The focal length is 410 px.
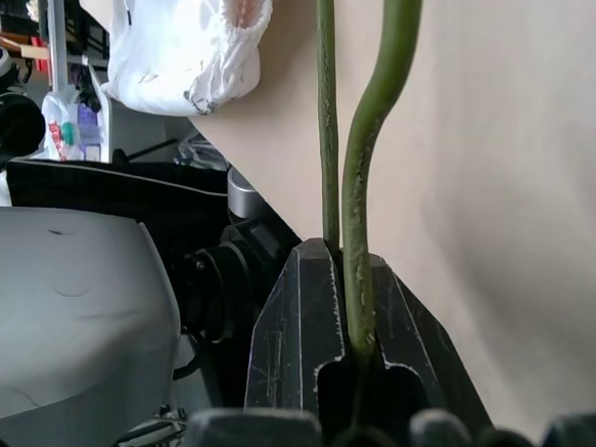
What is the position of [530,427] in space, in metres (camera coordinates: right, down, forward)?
(0.061, 0.053, 0.103)

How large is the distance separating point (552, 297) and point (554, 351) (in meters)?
0.013

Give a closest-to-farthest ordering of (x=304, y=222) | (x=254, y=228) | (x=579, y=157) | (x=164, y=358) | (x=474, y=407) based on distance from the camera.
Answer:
(x=474, y=407) → (x=579, y=157) → (x=304, y=222) → (x=164, y=358) → (x=254, y=228)

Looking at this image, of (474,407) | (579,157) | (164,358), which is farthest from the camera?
(164,358)

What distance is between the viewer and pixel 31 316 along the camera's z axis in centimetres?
22.3

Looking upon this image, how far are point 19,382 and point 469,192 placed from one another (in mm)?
229

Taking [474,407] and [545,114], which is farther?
[545,114]

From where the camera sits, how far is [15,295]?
0.229 m

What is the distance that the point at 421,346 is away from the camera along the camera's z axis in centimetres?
6.2

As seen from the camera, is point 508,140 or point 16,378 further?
point 16,378

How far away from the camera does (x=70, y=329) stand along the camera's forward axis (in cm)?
22.6

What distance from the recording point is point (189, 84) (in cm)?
17.9

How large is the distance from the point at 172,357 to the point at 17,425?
0.292 feet

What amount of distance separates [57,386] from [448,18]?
0.797 feet

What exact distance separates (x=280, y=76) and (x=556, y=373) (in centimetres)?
15.0

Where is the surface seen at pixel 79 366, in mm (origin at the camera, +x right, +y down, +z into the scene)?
(-120, 78, 220)

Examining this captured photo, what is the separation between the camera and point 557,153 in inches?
3.61

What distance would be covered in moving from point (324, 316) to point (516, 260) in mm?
64

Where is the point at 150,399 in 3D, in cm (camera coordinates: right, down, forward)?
(-9.9, 11.8, 27.0)

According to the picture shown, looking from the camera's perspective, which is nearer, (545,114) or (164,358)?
(545,114)

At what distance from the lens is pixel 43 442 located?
21.5 centimetres

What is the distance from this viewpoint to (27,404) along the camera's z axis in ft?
0.671

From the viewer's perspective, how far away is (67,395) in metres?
0.215
